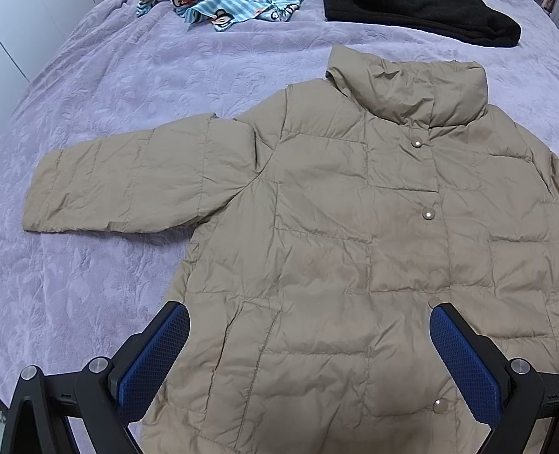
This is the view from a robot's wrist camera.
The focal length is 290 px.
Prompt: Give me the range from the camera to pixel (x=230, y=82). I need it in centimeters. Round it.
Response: 42 centimeters

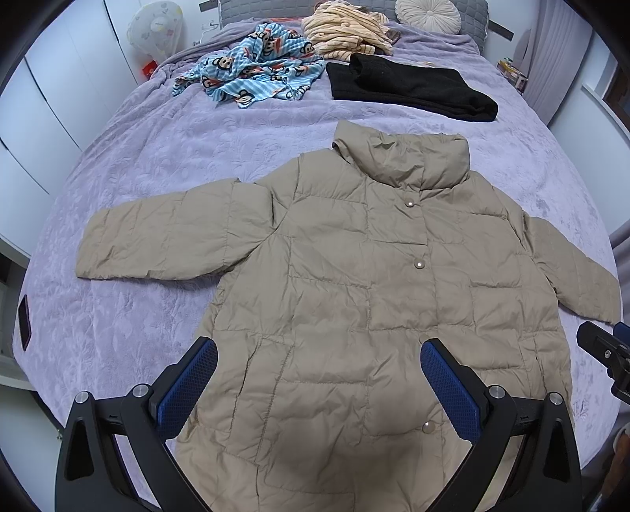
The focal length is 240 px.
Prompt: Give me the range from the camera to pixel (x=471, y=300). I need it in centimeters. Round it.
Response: 27 centimeters

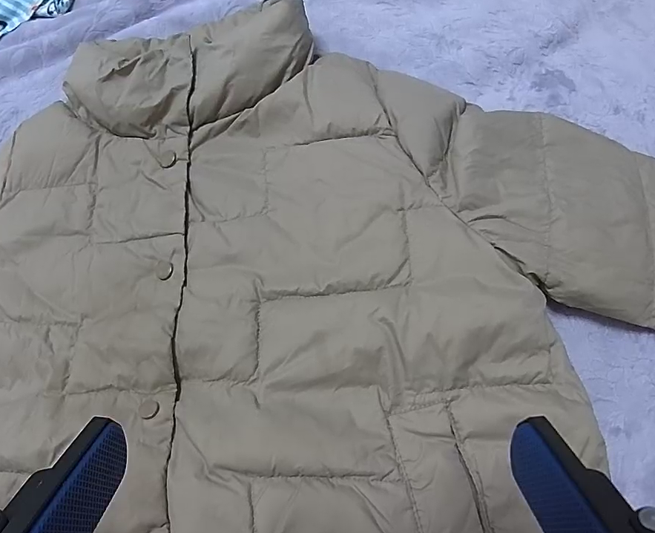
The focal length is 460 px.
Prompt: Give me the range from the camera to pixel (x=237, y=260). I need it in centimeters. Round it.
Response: 31 centimeters

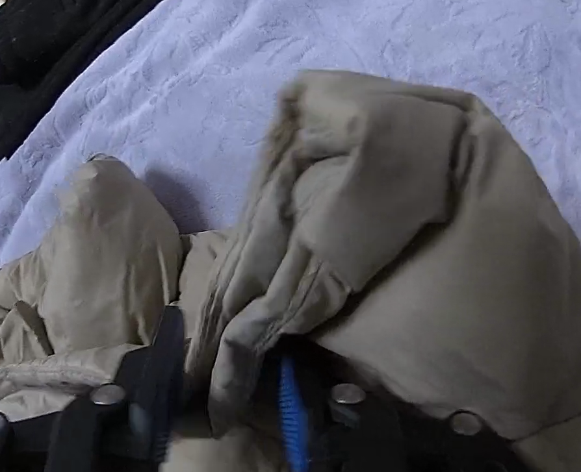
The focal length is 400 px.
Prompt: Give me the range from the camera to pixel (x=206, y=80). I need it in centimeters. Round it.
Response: 24 centimeters

